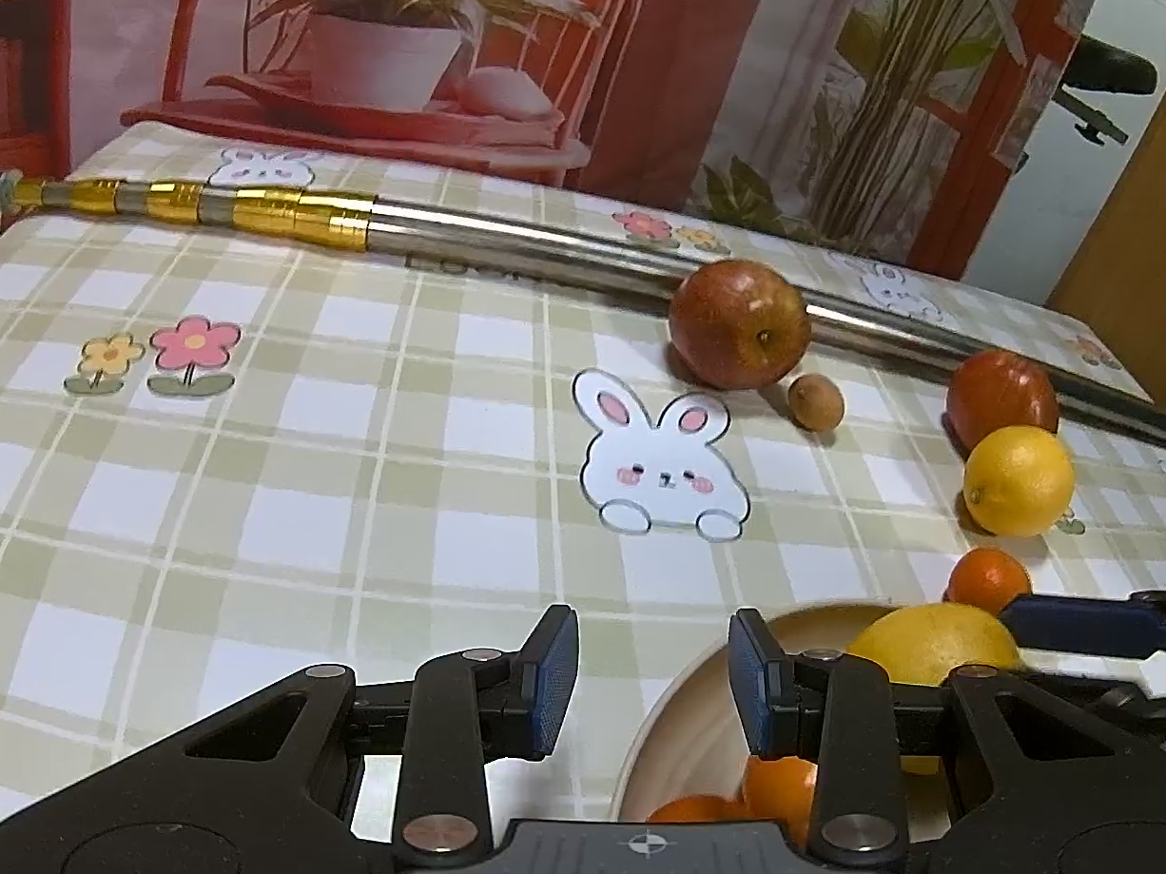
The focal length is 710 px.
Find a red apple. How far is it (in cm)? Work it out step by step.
Location: (738, 320)
Edge pixels: (673, 346), (803, 303)
Apparent span = √((803 - 673)² + (346 - 303)²) = 137 px
True span ≈ 6.9 cm
Distance from the camera = focal length · true span / apparent span = 710 · 6.9 / 137 = 35.8 cm
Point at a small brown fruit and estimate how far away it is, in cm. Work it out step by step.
Location: (817, 407)
Edge pixels: (816, 374), (816, 432)
Apparent span = 432 - 374 = 58 px
True span ≈ 3.0 cm
Distance from the camera = focal length · true span / apparent span = 710 · 3.0 / 58 = 36.7 cm
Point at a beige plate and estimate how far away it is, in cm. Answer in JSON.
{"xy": [690, 746], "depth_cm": 19.4}
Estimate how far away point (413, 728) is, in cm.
7.8
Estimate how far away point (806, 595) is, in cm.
27.4
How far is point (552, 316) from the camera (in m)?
0.37
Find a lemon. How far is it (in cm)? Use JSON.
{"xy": [1019, 475], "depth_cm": 31.0}
